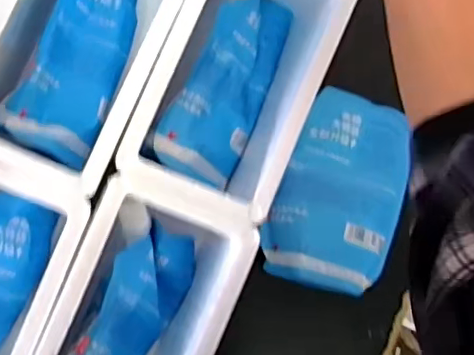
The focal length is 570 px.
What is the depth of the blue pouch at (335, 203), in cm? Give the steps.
Edges: (367, 99), (305, 285)
Real span ≈ 19.2 cm
Apparent span = √((367 − 305)² + (285 − 99)²) = 196 px
Depth = focal length × real span / apparent span = 570 × 19.2 / 196 = 55.8 cm
